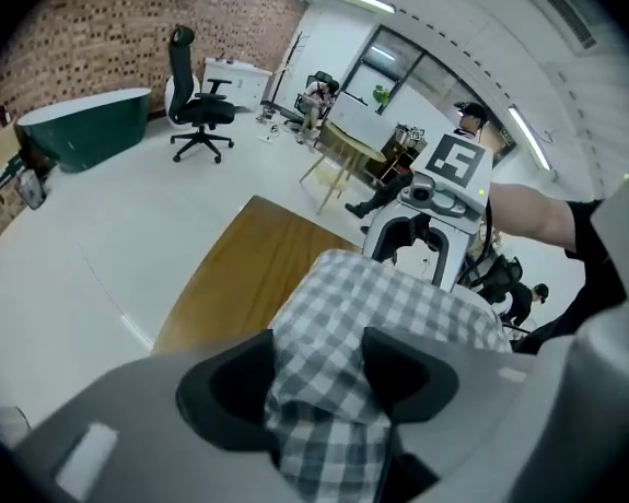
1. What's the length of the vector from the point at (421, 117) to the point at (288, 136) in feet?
That's roughly 9.3 feet.
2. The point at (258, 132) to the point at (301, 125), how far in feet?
Estimated: 4.0 feet.
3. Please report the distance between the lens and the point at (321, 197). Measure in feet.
Looks like 5.8 feet.
